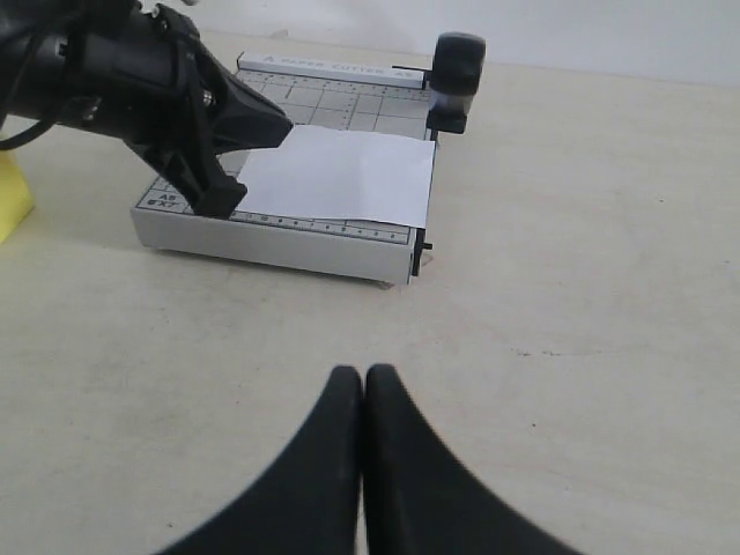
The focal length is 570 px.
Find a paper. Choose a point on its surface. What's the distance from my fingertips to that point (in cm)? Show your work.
Where the fingertips would meet: at (364, 408), depth ≈ 12.1 cm
Paper: at (327, 174), depth ≈ 39.0 cm
Forward = object depth − fingertip depth = 39.0 − 12.1 = 26.9 cm
Right of the fingertips ≈ -2.5 cm
Down from the fingertips ≈ -8.3 cm
Straight-line distance = √(forward² + right² + down²) = √(26.9² + (-2.5)² + (-8.3)²) = 28.3 cm
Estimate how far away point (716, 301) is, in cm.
36.7
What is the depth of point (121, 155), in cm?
46.7
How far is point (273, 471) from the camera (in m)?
0.078
